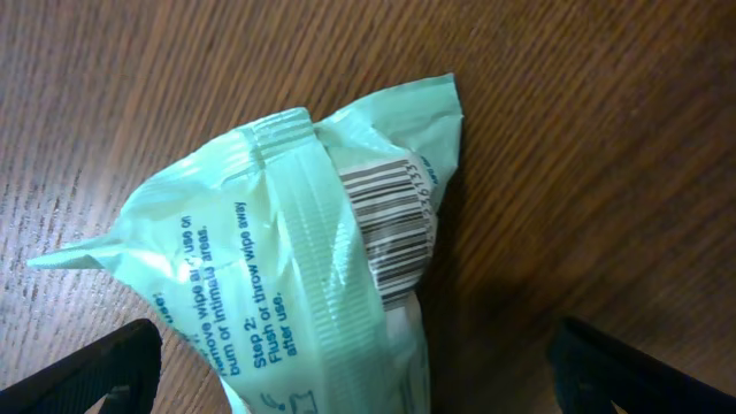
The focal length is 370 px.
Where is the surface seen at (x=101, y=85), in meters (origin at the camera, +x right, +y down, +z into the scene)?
(-0.062, -0.028, 0.086)

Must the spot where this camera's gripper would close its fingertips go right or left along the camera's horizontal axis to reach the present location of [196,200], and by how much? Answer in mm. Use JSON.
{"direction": "left", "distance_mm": 27}

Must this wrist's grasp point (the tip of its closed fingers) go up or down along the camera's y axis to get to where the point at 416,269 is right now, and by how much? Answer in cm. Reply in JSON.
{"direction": "up", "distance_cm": 2.4}

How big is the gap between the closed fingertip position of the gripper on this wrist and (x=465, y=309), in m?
0.027

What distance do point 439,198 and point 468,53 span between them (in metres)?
0.033

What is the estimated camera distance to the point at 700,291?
0.309ft

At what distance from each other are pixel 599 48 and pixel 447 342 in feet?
0.259

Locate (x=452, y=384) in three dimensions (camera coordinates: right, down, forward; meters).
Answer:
(0.024, 0.051, 0.106)

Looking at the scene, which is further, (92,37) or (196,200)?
(92,37)

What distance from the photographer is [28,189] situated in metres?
0.094

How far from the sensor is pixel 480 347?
102mm

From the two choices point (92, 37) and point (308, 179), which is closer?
point (308, 179)

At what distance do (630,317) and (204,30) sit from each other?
12.6 centimetres

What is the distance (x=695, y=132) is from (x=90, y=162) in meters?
0.142

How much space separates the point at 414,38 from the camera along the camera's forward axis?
0.260 ft

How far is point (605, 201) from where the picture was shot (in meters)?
0.088

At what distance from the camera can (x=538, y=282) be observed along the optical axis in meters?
0.095

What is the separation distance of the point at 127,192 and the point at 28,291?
4.6 cm

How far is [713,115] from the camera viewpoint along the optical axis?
0.081 metres

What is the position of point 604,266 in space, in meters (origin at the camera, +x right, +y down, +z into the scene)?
(0.059, 0.015, 0.093)

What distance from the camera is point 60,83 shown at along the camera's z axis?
0.086m

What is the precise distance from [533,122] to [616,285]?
4.8cm

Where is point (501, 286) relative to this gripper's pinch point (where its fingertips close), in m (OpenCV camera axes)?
(0.035, -0.013, 0.001)

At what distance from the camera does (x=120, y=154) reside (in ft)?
0.297

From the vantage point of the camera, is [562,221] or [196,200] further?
[562,221]
